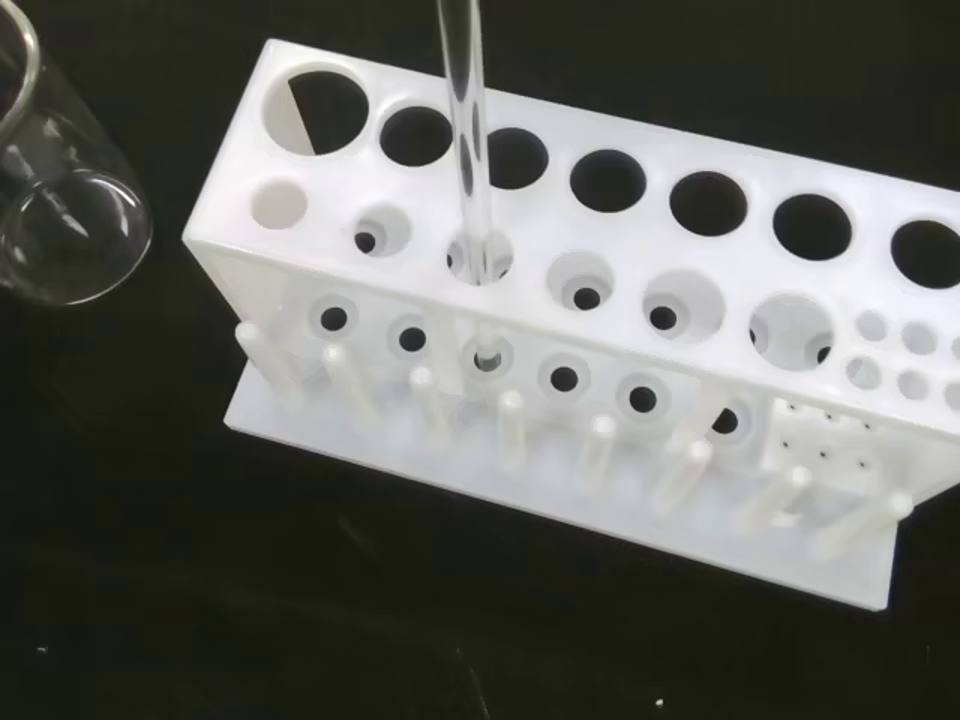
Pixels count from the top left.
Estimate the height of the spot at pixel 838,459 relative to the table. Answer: about 1.6 cm
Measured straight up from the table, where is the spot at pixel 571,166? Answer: about 8.7 cm
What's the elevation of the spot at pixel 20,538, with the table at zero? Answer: about 0.0 cm
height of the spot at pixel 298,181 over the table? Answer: about 8.7 cm
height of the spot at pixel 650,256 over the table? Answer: about 8.7 cm
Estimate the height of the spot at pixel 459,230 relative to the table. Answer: about 8.7 cm
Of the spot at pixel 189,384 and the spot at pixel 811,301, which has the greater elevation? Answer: the spot at pixel 811,301
